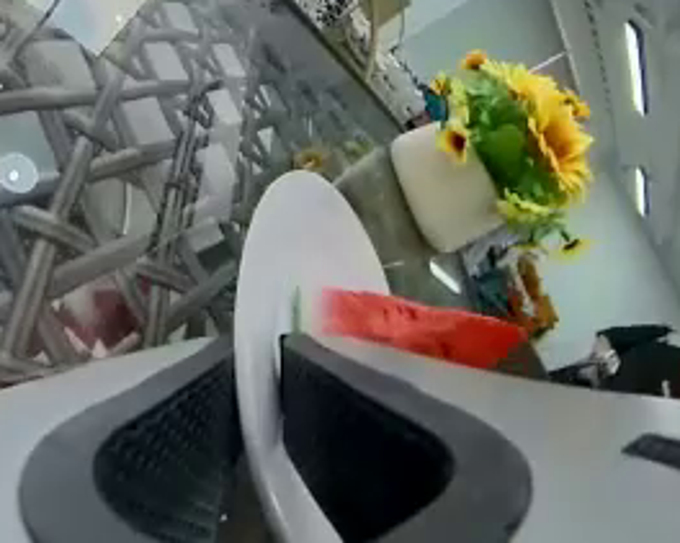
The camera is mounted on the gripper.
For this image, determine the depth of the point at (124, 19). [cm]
13 cm

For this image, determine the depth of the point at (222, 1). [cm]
21 cm

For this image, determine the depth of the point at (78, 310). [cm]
10 cm

